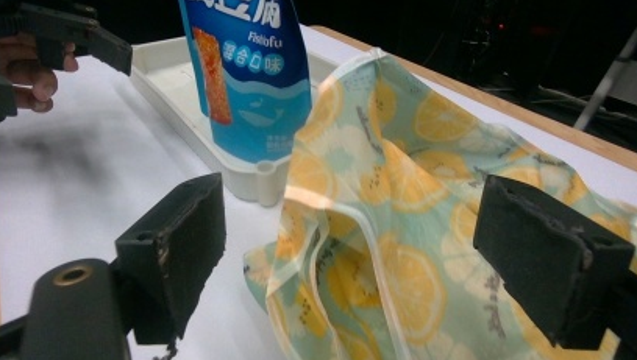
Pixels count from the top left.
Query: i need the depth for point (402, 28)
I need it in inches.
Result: About 64.2 in.
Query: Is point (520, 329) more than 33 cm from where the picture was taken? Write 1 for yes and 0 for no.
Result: 0
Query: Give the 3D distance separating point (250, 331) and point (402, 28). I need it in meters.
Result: About 1.707 m.
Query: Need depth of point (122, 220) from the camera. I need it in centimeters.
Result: About 26.5 cm.
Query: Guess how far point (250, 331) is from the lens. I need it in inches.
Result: About 8.0 in.
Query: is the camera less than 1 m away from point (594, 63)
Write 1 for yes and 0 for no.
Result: 0
